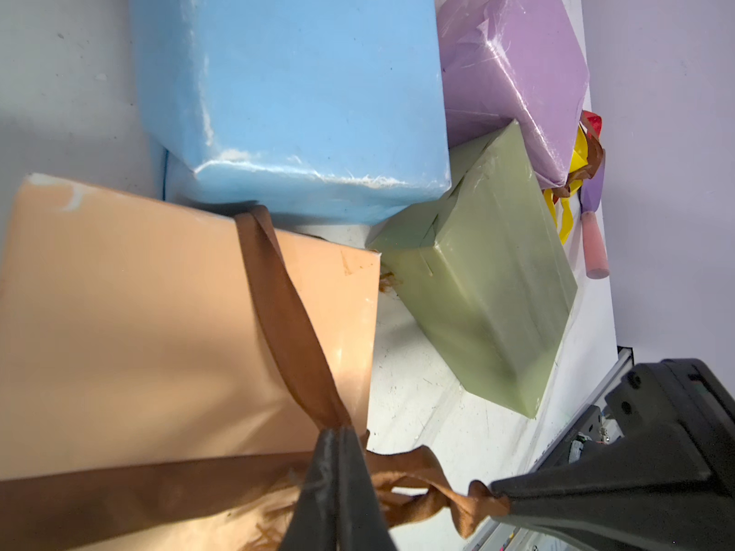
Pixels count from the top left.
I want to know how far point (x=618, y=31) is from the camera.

561 millimetres

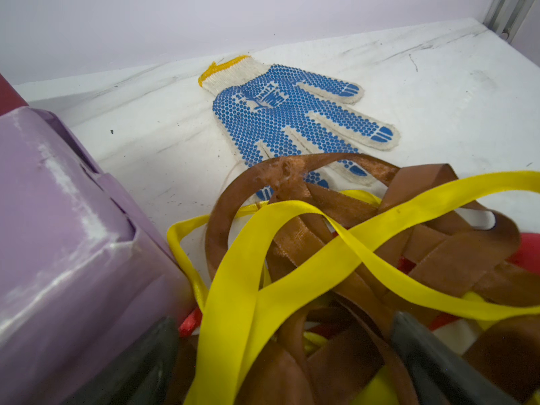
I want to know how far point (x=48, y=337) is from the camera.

69 millimetres

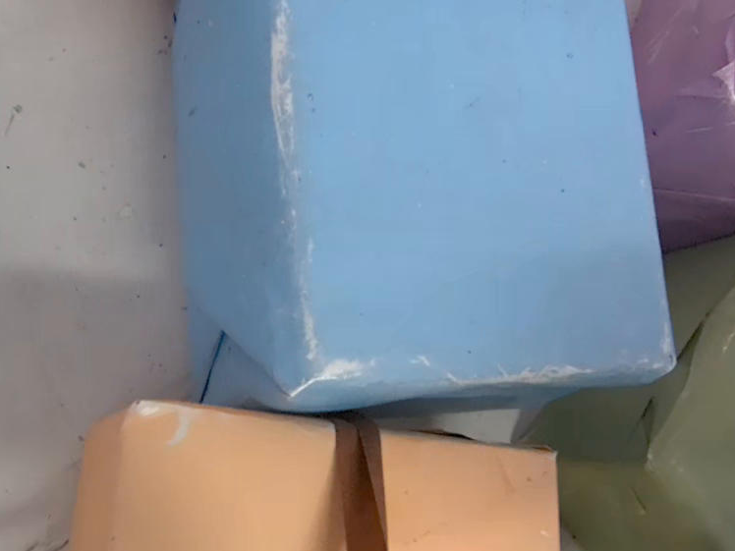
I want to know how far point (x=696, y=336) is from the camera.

247 millimetres

